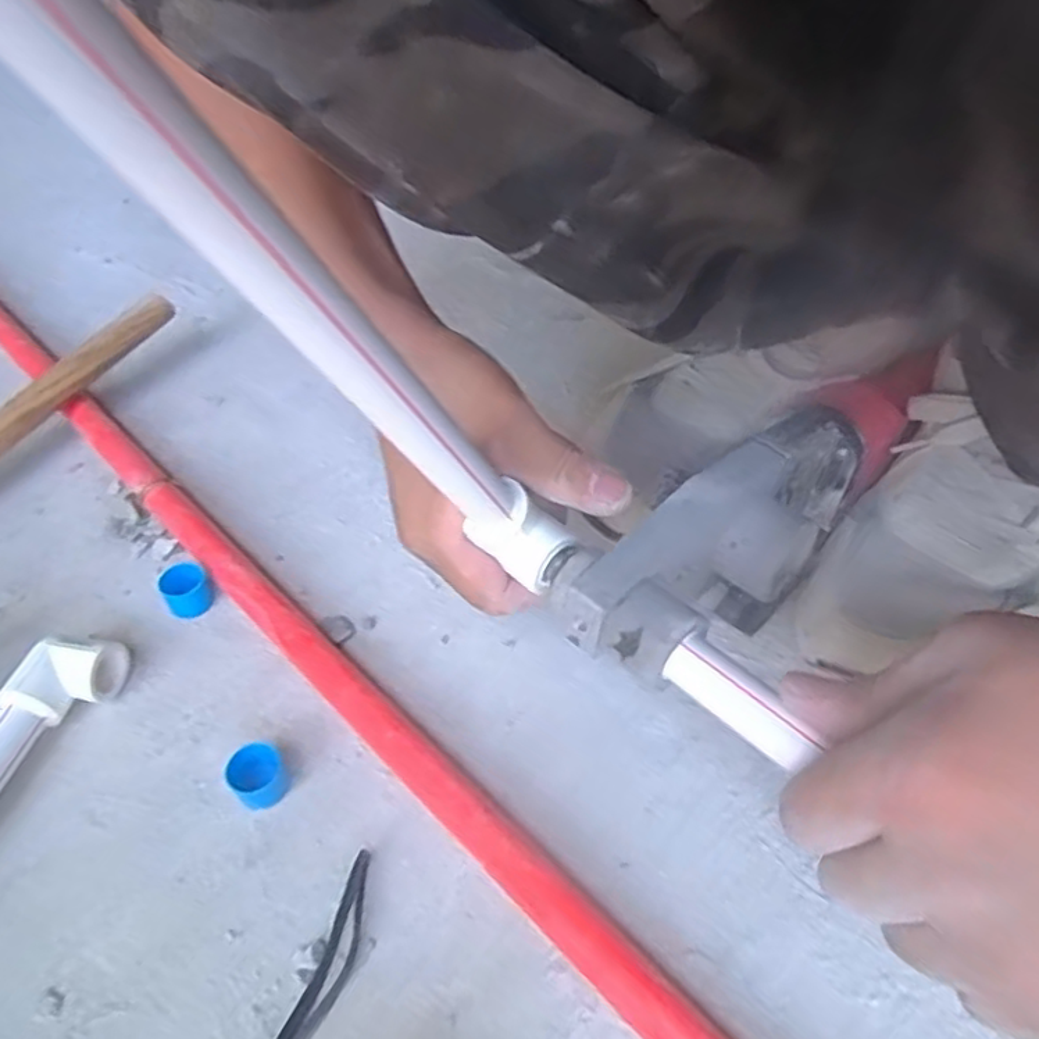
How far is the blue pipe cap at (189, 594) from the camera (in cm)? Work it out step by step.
Edges: (188, 561), (188, 620)
Actual span: about 3.2 cm
Span in pixels = 620 - 561 = 59 px
Focal length: about 780 px
Depth = focal length * actual span / span in pixels = 780 * 3.2 / 59 = 42.3 cm
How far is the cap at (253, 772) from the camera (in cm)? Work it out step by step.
Edges: (257, 742), (257, 810)
Actual span: about 3.0 cm
Span in pixels = 810 - 742 = 68 px
Depth = focal length * actual span / span in pixels = 780 * 3.0 / 68 = 34.4 cm
